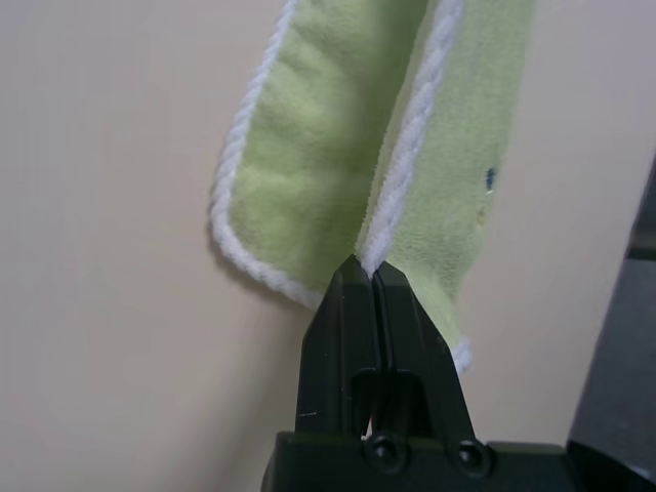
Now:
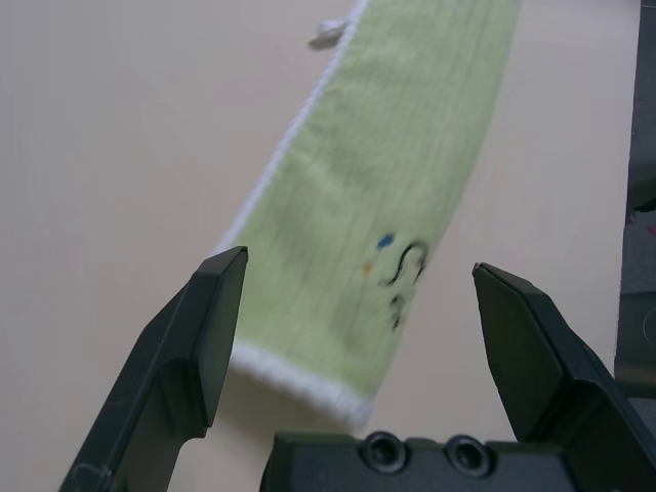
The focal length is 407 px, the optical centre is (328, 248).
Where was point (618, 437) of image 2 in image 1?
on the gripper
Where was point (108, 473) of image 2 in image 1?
on the gripper
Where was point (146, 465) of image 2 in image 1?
on the gripper
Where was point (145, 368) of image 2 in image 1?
on the gripper
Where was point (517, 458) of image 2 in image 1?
on the gripper
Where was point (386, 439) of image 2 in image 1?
on the gripper
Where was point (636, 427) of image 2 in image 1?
on the gripper
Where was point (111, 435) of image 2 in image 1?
on the gripper
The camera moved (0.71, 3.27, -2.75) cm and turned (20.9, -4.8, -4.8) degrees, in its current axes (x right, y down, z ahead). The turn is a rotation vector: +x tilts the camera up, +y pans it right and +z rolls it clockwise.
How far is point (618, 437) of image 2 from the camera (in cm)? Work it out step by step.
In image 1: it moves with the camera, so can't triangulate
Depth ≈ 7.1 cm
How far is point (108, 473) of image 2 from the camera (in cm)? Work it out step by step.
In image 1: it moves with the camera, so can't triangulate
Depth ≈ 5.8 cm
